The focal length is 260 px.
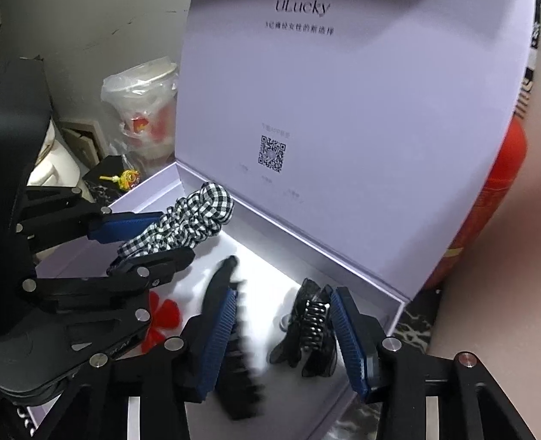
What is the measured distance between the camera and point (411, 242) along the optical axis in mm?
119

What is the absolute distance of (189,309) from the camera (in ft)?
0.633

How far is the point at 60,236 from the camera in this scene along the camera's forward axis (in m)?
0.118

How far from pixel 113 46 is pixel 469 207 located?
713mm

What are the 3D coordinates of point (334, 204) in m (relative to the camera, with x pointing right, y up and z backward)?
(0.035, 0.008, -0.142)

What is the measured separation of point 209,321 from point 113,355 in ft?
0.148

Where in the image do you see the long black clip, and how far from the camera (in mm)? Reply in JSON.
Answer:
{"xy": [237, 364], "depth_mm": 164}

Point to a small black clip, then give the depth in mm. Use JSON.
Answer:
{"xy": [310, 328], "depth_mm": 157}

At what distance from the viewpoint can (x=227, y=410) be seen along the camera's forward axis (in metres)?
0.141

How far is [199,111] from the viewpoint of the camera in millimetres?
187

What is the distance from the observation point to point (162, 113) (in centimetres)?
24.1

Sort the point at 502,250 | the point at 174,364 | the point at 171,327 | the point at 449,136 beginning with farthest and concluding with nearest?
the point at 171,327
the point at 502,250
the point at 449,136
the point at 174,364

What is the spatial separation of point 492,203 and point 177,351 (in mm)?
173

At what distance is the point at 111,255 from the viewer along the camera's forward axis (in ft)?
0.701

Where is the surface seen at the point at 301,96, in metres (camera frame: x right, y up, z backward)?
(0.016, 0.065, -0.129)

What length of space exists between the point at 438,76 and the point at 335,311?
0.111m

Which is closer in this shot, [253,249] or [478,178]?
[478,178]

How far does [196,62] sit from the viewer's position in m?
0.170

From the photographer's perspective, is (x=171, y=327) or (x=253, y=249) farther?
(x=253, y=249)
